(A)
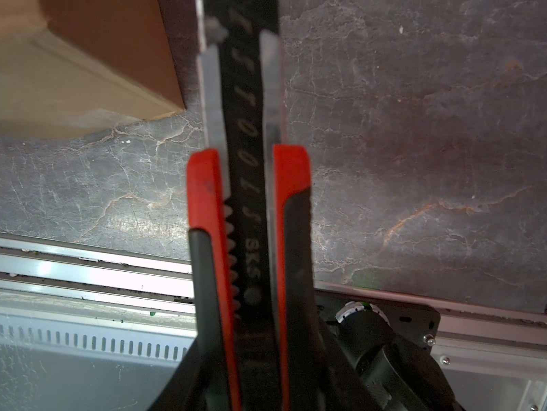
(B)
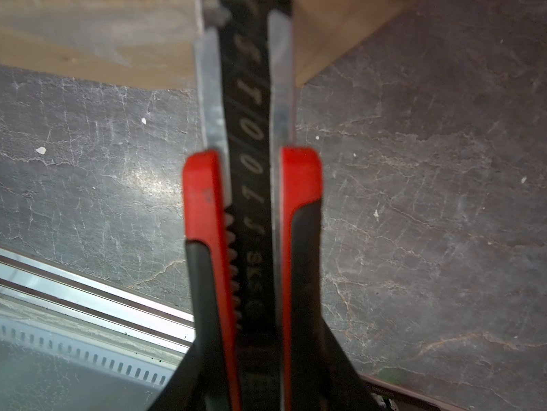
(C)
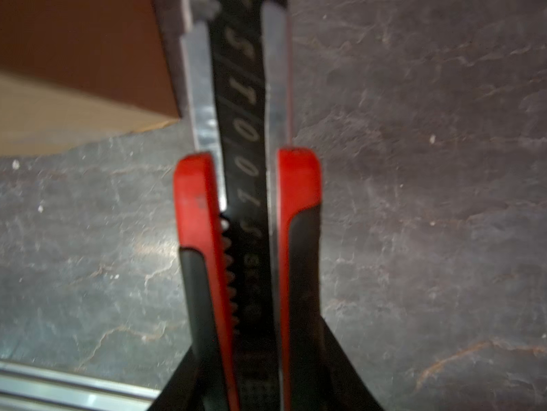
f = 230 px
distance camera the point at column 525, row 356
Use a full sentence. The point at column 525, row 356 has a depth from the camera of 8.9 inches.
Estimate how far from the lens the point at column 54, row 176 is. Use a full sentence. From the lens, the point at column 54, row 176 is about 8.1 inches away.
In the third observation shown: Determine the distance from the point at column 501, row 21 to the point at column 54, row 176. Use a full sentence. The segment joining the point at column 501, row 21 and the point at column 54, row 176 has a length of 15.1 inches.
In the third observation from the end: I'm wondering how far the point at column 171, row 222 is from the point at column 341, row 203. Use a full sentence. Between the point at column 341, row 203 and the point at column 171, row 222, the distance is 7.8 inches.
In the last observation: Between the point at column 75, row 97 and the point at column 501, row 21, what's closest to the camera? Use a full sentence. Between the point at column 75, row 97 and the point at column 501, row 21, the lens is nearest to the point at column 75, row 97.
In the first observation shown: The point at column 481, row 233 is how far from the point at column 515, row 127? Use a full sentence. The estimated distance from the point at column 481, row 233 to the point at column 515, row 127 is 4.6 inches.
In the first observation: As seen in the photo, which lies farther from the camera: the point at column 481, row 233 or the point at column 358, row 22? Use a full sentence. In terms of distance to the camera, between the point at column 481, row 233 and the point at column 358, row 22 the larger belongs to the point at column 481, row 233.
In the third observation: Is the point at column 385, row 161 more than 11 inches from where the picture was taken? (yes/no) no
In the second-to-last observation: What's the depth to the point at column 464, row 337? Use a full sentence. The camera sees the point at column 464, row 337 at a depth of 11.8 inches.
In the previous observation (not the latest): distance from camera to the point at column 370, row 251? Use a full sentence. The point at column 370, row 251 lies at roughly 10.0 inches from the camera.
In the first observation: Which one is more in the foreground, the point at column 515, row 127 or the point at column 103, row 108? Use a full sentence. Comparing the point at column 515, row 127 and the point at column 103, row 108, the smaller distance from the camera belongs to the point at column 103, row 108.
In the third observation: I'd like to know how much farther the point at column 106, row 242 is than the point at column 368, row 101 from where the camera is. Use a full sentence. The offset in depth of the point at column 106, row 242 relative to the point at column 368, row 101 is 1.3 inches.
